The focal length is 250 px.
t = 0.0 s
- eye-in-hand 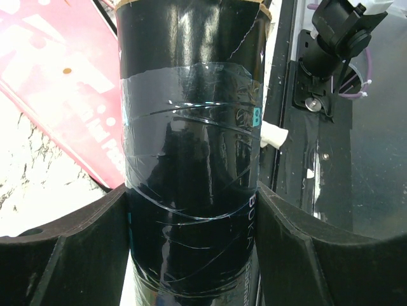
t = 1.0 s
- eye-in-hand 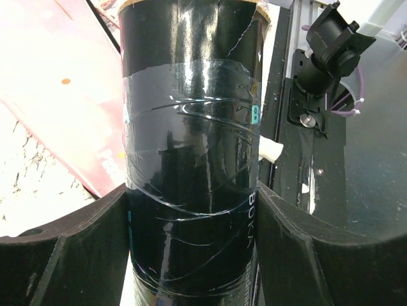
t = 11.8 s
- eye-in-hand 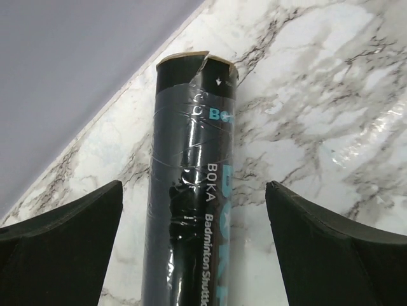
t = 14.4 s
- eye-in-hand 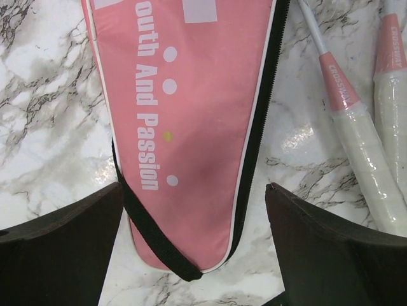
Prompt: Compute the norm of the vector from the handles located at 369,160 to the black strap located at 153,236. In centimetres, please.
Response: Around 19.3 centimeters.

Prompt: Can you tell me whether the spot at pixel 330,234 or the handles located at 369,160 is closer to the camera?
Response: The spot at pixel 330,234.

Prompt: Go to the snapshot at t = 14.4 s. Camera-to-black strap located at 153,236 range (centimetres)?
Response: Around 22.6 centimeters.

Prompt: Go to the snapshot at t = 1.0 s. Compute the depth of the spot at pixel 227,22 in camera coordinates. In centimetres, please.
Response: Around 8.7 centimeters.

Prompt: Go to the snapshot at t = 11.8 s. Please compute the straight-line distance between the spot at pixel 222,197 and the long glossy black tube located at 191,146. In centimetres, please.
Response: Around 4.1 centimeters.

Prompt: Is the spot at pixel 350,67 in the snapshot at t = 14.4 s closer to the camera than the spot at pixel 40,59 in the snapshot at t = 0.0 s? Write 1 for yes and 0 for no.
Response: 1

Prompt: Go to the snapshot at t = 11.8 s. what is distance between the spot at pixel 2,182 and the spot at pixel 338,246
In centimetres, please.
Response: Around 34.6 centimeters.

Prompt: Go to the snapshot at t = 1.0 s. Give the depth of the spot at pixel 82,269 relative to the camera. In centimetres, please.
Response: Around 8.1 centimeters.

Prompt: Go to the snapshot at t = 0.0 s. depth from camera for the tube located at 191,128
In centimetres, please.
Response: Around 9.2 centimeters.

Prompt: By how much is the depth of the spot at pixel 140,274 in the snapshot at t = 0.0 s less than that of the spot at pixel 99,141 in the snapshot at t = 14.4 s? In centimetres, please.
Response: 12.8 centimeters.

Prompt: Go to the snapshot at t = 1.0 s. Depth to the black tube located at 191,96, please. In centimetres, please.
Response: Around 9.0 centimeters.

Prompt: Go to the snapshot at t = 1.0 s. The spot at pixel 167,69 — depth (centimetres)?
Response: Around 8.9 centimeters.

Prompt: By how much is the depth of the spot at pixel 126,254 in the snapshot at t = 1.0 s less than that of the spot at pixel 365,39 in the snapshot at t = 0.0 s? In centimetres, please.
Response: 22.4 centimeters.

